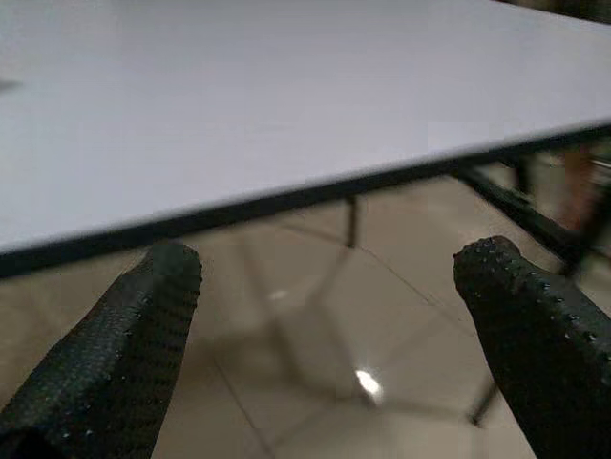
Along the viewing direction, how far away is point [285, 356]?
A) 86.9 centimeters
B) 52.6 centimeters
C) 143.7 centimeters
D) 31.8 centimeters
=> A) 86.9 centimeters
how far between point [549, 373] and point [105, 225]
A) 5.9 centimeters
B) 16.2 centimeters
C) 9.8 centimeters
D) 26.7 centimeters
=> B) 16.2 centimeters
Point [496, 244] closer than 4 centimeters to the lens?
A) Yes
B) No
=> B) No
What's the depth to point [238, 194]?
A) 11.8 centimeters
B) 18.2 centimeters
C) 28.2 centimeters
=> B) 18.2 centimeters
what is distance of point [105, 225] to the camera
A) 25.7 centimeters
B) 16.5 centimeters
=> B) 16.5 centimeters
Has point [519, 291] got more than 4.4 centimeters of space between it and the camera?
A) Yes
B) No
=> A) Yes
